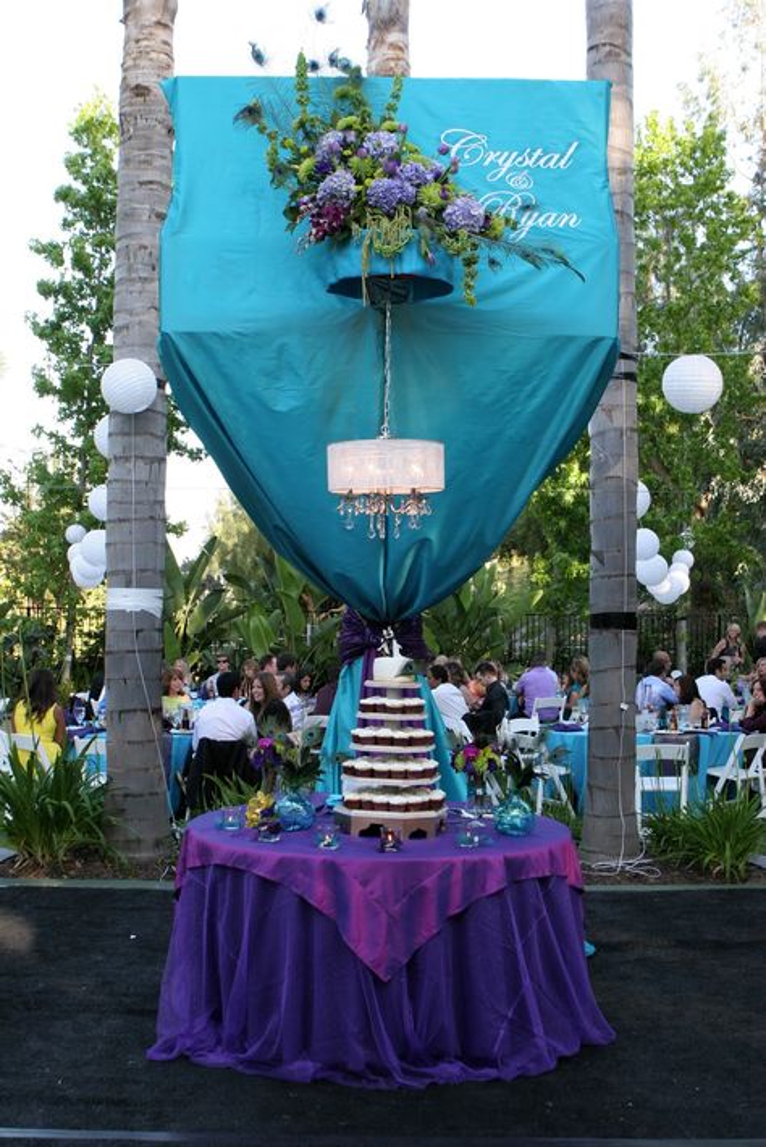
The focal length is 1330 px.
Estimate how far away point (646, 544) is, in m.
12.688
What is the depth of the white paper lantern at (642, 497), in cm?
1171.9
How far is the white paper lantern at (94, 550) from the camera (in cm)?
1163.3
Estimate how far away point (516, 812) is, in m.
5.148
